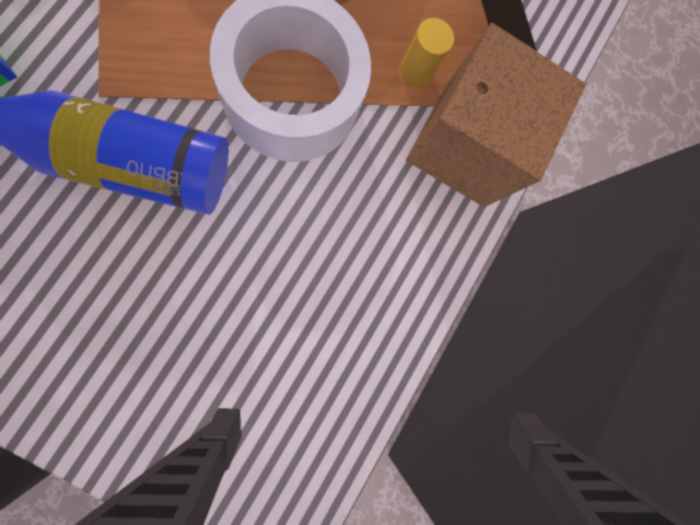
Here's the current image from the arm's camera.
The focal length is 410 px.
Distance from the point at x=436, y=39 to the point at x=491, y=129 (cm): 9
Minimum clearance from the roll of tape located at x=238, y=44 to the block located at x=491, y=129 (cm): 5
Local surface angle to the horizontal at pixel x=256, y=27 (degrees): 90
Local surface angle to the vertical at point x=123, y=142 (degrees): 88
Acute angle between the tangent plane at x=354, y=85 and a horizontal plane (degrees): 0
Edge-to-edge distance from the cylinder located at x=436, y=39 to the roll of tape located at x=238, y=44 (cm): 4
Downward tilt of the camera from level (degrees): 80
